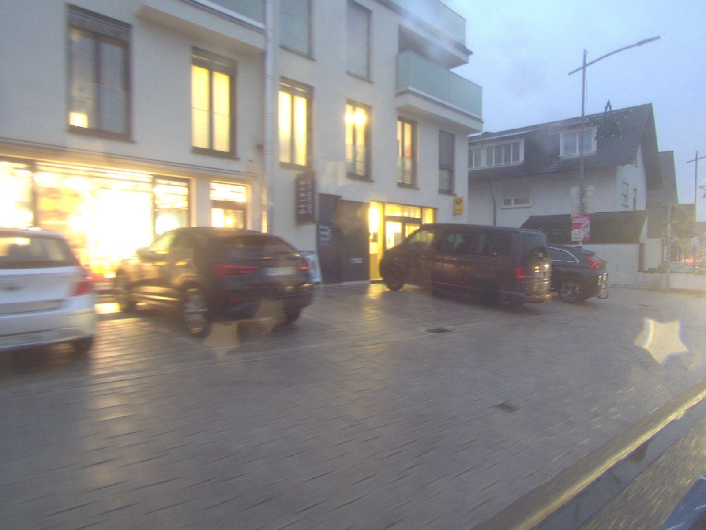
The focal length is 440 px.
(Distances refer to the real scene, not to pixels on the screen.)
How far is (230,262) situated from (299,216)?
6.66 metres

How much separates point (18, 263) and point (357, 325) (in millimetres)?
4683

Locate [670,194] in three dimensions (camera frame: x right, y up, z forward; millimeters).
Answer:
(27603, 5938, 37424)

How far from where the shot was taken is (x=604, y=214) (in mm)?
23930

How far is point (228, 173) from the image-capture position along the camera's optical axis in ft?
35.6

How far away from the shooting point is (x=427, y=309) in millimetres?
9422

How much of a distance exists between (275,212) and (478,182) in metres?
21.0

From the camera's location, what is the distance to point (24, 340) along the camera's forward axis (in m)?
4.33

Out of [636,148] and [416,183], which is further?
[636,148]

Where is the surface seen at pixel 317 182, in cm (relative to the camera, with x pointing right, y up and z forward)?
(-98, 218, 1197)

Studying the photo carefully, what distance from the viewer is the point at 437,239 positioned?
11574 mm

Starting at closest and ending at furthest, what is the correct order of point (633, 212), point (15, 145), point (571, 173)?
point (15, 145), point (633, 212), point (571, 173)

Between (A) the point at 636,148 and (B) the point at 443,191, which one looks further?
(A) the point at 636,148

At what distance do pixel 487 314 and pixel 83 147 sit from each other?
9022 mm

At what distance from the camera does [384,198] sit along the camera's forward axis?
596 inches

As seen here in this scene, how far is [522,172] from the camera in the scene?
1045 inches

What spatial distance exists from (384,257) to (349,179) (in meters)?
2.85

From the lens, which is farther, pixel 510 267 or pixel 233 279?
pixel 510 267

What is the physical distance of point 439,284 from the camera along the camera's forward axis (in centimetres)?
1144

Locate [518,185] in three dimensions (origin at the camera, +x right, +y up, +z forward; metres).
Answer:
(10.67, 4.92, 27.95)

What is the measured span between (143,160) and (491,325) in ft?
26.1

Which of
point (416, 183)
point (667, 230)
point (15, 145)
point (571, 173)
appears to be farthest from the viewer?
point (571, 173)

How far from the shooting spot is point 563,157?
85.3ft
